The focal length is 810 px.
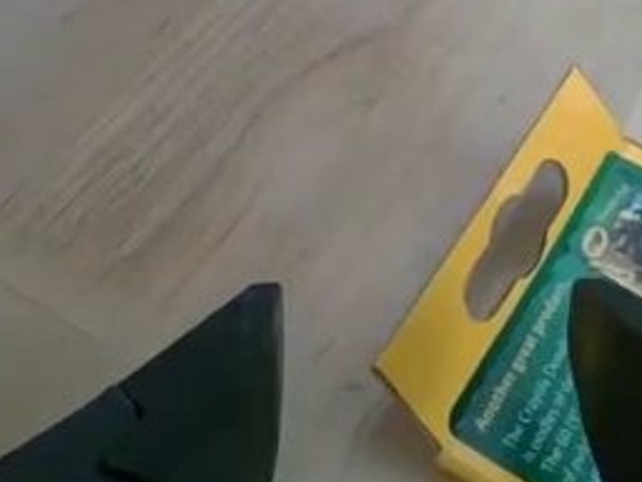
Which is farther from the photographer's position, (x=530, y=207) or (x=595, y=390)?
(x=530, y=207)

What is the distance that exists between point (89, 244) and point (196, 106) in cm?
3.8

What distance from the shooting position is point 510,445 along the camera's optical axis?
0.419 feet

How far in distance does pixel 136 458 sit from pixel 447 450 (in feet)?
0.24

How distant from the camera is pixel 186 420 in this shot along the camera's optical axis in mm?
70

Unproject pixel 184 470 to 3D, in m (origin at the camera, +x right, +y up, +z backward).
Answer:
(-0.011, -0.018, -0.066)

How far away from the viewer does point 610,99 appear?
0.17m

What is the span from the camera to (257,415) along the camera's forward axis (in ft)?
0.29

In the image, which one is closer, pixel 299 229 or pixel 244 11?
pixel 299 229

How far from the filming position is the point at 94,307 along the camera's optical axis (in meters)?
0.15

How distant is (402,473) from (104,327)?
58mm

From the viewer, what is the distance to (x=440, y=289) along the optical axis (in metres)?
0.14

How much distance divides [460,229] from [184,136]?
0.06m

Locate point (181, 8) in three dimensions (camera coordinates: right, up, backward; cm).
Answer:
(-3.2, 5.4, -18.6)

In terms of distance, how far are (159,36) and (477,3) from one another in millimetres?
75

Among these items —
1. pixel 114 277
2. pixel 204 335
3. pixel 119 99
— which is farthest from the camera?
pixel 119 99

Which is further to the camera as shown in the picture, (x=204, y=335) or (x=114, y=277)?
(x=114, y=277)

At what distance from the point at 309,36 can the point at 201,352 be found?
0.372 feet

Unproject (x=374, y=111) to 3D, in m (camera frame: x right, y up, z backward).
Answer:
(0.012, 0.028, -0.172)

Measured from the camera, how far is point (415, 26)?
0.18 meters

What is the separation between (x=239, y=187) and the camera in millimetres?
162

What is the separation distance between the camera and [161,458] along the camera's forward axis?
0.06m

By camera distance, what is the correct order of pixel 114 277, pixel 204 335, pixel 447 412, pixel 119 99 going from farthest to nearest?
pixel 119 99, pixel 114 277, pixel 447 412, pixel 204 335
